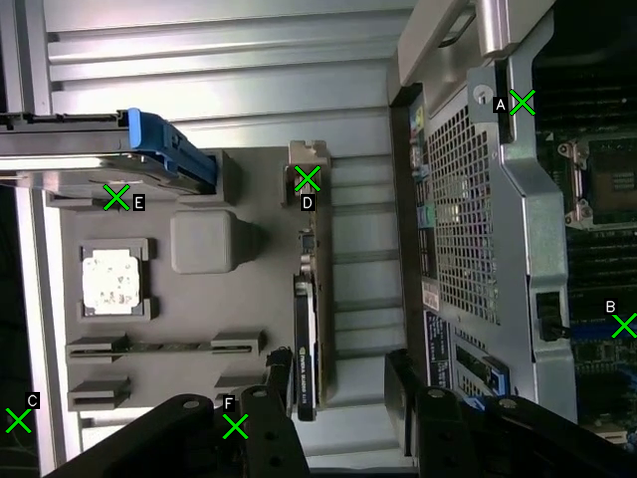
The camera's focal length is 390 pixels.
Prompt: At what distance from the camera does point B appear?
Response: 30.5 cm

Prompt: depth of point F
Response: 9.7 cm

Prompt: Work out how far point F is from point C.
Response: 147.1 cm

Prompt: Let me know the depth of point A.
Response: 17.0 cm

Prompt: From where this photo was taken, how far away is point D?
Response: 23.6 cm

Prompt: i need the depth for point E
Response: 27.9 cm

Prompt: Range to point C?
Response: 116.9 cm

